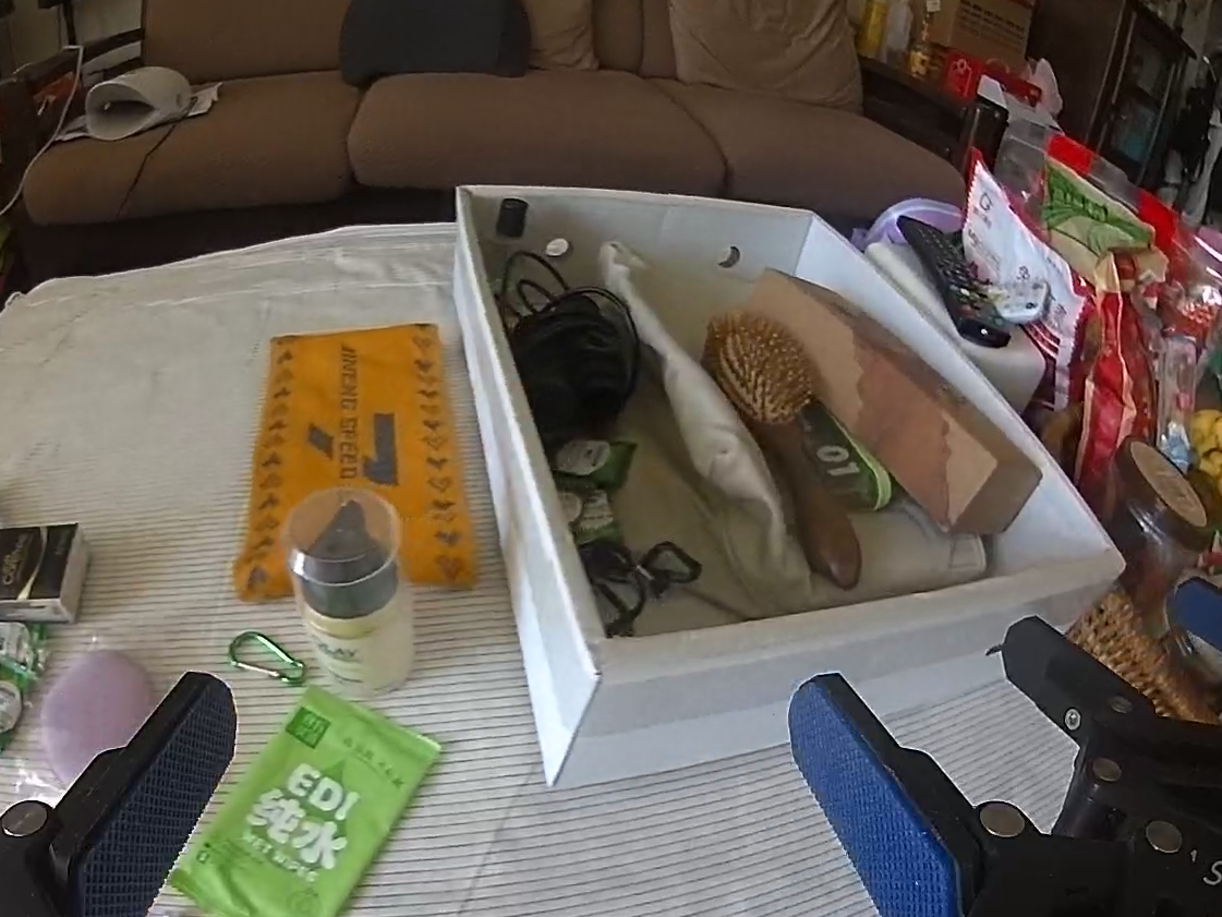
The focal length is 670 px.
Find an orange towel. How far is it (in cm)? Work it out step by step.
Pixel: (355, 410)
Opposite edges: (252, 468), (457, 454)
Apparent size = √((457 - 252)² + (468 - 454)²) = 205 px
Actual size ≈ 12.7 cm
Depth = focal length × actual size / apparent size = 670 × 12.7 / 205 = 41.5 cm
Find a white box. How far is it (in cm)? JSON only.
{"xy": [665, 700], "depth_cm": 21.1}
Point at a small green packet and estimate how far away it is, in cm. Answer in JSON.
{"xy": [301, 829], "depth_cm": 24.8}
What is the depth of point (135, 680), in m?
0.283
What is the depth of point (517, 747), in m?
0.286
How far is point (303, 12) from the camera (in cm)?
118.8
